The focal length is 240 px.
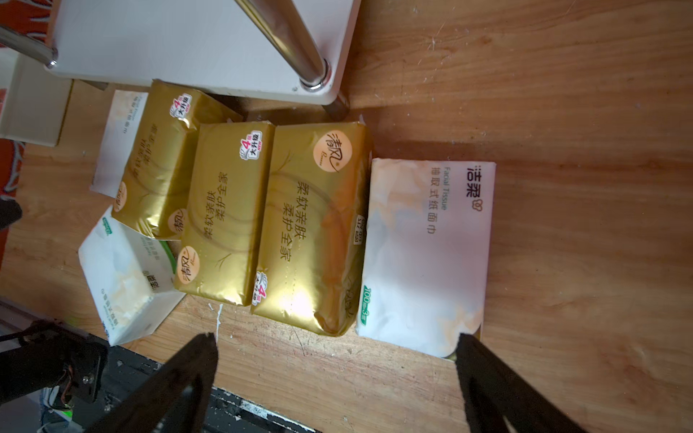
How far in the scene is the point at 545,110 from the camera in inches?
8.22

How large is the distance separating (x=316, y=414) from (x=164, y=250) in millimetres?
267

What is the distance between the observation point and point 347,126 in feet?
0.628

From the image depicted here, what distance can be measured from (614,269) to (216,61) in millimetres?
395

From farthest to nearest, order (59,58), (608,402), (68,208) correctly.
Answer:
(68,208) > (59,58) > (608,402)

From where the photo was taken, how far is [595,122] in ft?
0.645

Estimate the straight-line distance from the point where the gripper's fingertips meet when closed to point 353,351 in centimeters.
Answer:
16.6

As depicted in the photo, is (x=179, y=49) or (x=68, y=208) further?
(x=68, y=208)

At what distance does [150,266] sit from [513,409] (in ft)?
1.170

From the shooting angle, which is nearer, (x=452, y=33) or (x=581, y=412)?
(x=581, y=412)

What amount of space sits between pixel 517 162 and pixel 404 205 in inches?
4.53

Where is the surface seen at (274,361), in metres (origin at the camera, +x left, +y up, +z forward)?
(0.071, -0.155, 0.268)

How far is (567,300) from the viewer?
0.190 metres

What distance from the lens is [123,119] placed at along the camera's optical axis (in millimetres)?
317

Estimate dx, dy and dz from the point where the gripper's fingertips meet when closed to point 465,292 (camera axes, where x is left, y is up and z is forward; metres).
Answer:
(-0.086, -0.001, 0.070)

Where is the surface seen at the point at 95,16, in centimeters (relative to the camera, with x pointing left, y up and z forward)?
(35.3, 26.3, 34.8)

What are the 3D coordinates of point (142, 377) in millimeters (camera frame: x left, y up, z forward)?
(271, -215, 334)

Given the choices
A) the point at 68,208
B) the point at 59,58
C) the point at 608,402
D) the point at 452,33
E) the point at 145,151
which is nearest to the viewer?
the point at 608,402

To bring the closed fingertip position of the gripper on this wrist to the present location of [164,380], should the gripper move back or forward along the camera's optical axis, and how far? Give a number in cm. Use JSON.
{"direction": "back", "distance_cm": 2.6}

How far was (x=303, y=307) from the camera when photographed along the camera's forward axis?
0.181 meters

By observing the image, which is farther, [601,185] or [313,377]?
[313,377]

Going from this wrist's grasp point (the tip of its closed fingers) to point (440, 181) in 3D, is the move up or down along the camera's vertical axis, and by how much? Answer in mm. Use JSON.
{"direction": "up", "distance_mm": 71}

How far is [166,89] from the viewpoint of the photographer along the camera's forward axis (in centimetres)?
26.5

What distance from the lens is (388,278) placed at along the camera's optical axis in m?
0.181

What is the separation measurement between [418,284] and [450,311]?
0.026 meters

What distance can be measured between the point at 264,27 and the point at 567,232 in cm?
26.6

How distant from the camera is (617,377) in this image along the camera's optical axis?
0.176 metres
